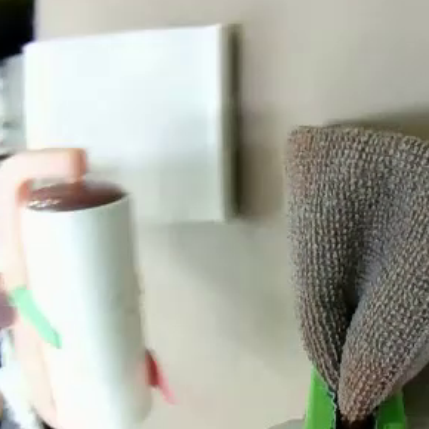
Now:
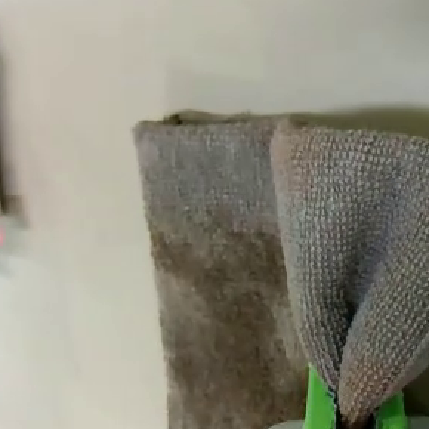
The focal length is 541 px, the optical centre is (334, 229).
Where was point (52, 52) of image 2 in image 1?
[301, 65]
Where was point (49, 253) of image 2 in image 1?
[281, 260]
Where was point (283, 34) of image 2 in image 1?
out of view
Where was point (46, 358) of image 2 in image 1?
[260, 359]
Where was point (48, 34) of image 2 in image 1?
[297, 47]
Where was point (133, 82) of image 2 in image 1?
[389, 102]
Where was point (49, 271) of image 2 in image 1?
[279, 277]
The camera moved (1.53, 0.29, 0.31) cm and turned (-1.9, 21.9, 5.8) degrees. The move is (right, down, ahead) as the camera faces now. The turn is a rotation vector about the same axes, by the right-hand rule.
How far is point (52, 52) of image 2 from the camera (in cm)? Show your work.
In image 1: (301, 65)
Lens distortion: too large to triangulate
Depth by eye ≈ 20.7 cm
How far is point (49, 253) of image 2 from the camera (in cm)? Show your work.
In image 1: (281, 260)
Lens distortion: too large to triangulate
Depth by eye ≈ 24.3 cm
